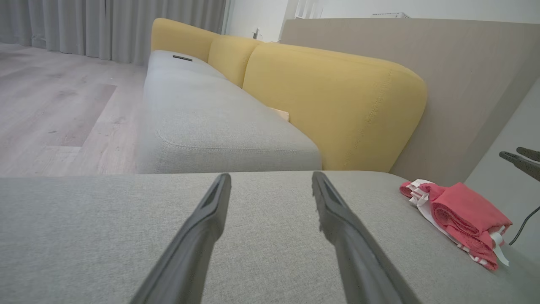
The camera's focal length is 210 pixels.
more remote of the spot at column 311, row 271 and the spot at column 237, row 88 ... The spot at column 237, row 88.
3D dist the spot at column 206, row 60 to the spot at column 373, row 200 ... 2637 mm.
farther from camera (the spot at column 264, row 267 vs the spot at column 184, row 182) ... The spot at column 184, row 182.
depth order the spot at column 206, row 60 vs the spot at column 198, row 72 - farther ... The spot at column 206, row 60.
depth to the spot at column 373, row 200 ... 397 mm.
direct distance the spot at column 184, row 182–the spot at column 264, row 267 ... 179 mm.
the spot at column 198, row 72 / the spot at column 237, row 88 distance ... 297 mm.
